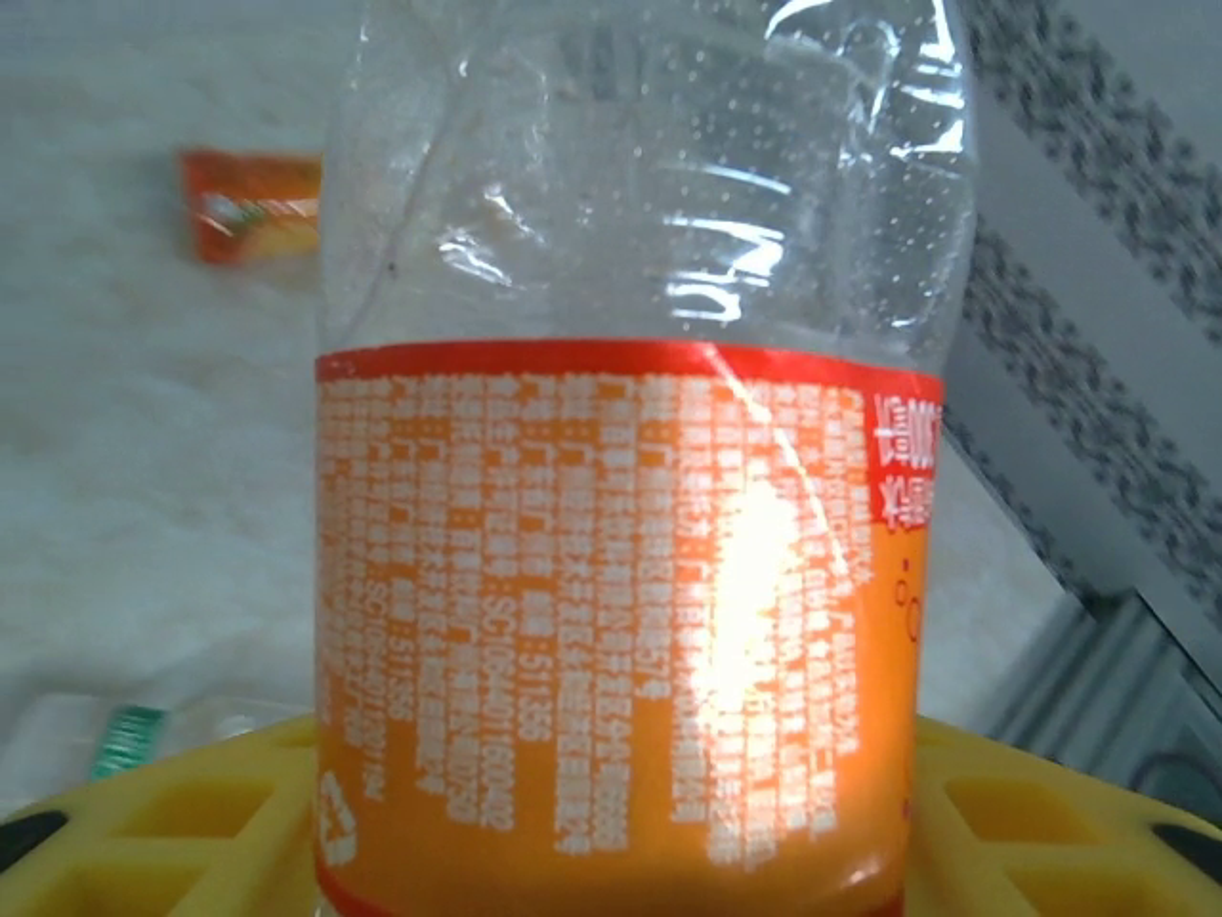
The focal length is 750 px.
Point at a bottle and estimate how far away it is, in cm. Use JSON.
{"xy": [646, 243], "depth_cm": 6.4}
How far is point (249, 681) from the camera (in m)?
0.36
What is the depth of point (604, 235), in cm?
6.5
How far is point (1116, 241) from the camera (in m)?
0.56
